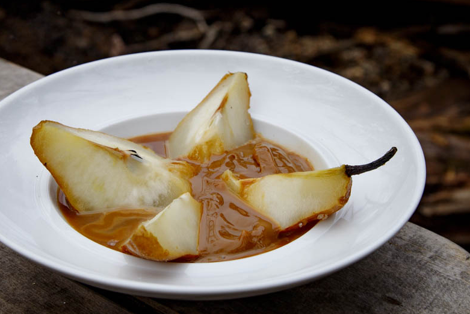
Q: I'd like the distance from the camera to the pear slice at column 299, row 191.
A: 53.3 centimetres.
Q: Give the depth of the point at column 173, row 237 relative to the camera.
A: 50.2 centimetres.
Q: closer to camera: the point at column 414, row 305 or the bowl rim at column 187, row 288?
A: The bowl rim at column 187, row 288.
Q: How distant is the bowl rim at column 187, row 288 from the point at column 47, row 237?
A: 9.7 centimetres.
Q: quick q: the point at column 139, row 106 under 40 centimetres from the cam?
A: No.
Q: Depth reading at the point at column 47, row 237?
A: 51.9 centimetres.
